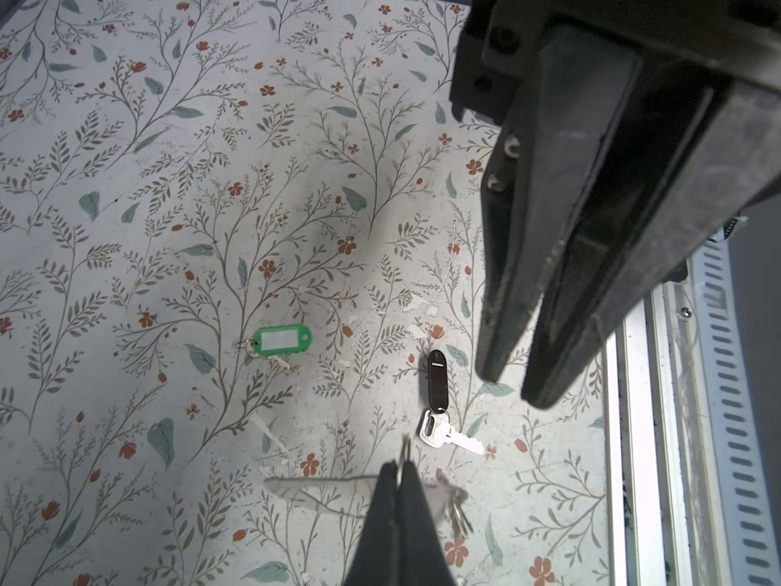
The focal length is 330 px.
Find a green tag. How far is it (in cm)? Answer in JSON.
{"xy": [283, 338], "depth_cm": 28.2}
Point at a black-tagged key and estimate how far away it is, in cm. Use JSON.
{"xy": [436, 359], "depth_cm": 28.1}
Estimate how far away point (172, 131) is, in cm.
35.1
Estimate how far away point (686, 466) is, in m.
0.271
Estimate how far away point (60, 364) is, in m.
0.267
